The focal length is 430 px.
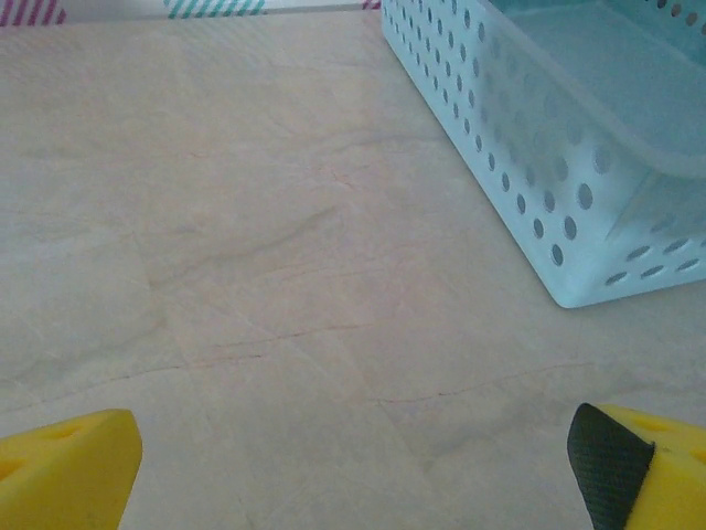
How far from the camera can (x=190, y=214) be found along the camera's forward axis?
223 millimetres

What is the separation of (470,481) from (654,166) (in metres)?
0.109

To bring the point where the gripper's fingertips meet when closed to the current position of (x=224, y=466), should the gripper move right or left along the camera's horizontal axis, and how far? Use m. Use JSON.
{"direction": "left", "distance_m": 0.044}

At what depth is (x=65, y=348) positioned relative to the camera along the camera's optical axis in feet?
0.580

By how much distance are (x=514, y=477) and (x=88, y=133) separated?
11.66 inches

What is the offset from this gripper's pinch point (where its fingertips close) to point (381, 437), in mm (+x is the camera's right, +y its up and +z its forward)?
(10, -25, 59)

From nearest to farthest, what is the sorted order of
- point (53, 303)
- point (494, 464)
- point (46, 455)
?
point (46, 455) → point (494, 464) → point (53, 303)

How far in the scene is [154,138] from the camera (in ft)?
0.867

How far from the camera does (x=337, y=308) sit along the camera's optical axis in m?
0.185

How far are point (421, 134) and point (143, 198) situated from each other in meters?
0.162

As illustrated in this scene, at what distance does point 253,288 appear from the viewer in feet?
0.632

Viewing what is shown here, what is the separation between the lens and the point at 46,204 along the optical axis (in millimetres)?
231

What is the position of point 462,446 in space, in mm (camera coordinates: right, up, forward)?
(40, -62, 149)

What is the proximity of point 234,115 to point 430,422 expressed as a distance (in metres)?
0.221

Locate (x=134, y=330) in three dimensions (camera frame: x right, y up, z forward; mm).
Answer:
(-90, -27, 181)

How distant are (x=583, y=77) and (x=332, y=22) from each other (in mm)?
201

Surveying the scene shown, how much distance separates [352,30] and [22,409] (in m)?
0.333

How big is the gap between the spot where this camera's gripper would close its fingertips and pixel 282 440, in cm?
6.9

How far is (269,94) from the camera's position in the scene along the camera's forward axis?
29.1 cm

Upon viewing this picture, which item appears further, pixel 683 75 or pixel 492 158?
pixel 683 75

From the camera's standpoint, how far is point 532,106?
0.524 ft

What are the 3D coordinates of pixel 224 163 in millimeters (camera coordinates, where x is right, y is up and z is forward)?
(-70, 59, 247)

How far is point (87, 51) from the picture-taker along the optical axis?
33.9 centimetres

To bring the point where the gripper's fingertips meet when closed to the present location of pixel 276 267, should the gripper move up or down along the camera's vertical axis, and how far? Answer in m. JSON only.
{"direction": "up", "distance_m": 0.034}

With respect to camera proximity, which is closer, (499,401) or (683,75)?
(499,401)

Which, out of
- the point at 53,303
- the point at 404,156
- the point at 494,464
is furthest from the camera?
the point at 404,156

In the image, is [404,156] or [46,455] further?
[404,156]
